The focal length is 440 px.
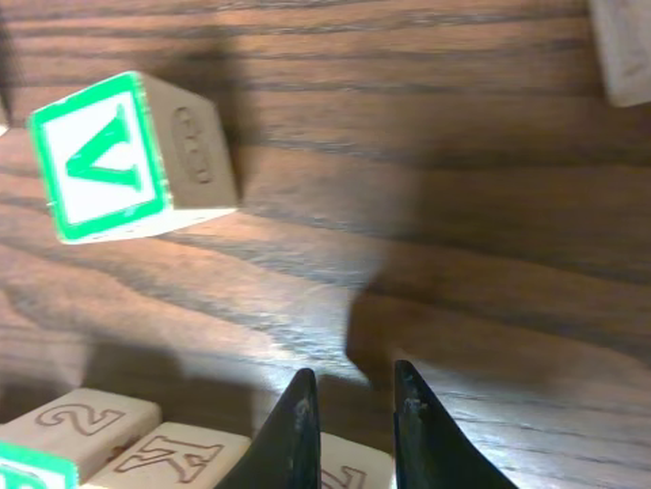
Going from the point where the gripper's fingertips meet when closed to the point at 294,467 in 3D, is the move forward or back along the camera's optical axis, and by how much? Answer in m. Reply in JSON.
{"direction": "back", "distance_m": 0.033}

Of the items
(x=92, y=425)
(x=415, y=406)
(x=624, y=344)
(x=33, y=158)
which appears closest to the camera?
(x=415, y=406)

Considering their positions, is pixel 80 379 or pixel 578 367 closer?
pixel 578 367

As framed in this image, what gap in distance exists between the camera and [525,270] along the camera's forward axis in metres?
0.098

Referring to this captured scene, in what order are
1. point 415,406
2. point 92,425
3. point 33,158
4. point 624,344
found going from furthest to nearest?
point 33,158 > point 92,425 > point 624,344 > point 415,406

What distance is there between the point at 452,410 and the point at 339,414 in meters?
0.029

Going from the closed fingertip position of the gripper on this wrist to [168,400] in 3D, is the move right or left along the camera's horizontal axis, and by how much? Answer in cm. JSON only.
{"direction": "left", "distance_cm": 4.9}

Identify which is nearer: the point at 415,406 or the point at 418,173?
the point at 415,406

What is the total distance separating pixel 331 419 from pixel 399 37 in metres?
0.096

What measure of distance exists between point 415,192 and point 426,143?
12 mm

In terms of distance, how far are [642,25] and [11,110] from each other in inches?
6.44

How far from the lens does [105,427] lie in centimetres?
11.6

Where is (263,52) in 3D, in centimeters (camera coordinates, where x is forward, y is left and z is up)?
(11.2, 1.6, 4.9)

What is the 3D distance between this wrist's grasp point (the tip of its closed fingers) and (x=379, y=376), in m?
0.018

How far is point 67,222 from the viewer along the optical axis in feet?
0.318

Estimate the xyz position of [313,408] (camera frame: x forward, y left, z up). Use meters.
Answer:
(0.084, 0.002, -0.031)

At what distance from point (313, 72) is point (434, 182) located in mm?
40

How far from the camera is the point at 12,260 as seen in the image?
14.3cm

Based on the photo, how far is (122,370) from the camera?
13.3 centimetres

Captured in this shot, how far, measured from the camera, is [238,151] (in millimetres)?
116

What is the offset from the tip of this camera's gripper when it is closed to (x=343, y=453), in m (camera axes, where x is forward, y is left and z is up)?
(0.018, -0.001, -0.019)

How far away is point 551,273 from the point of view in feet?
0.316

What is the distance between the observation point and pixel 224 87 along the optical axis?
116 millimetres

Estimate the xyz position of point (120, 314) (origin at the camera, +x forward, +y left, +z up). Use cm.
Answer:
(13.2, 6.1, -2.1)

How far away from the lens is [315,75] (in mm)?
109

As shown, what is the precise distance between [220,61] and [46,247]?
0.079 m

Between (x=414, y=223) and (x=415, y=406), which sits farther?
(x=414, y=223)
